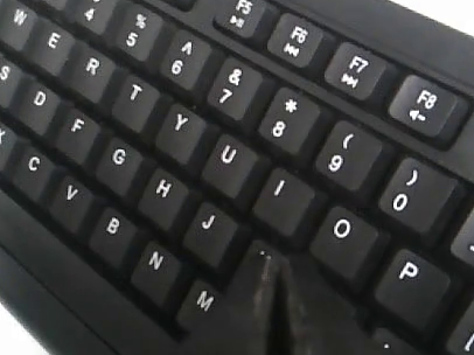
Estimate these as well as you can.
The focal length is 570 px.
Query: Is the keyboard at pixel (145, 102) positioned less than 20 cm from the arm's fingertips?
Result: Yes.
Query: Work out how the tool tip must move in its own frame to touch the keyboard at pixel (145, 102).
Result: Left by 3.8 cm / up by 3.1 cm / forward by 6.8 cm.
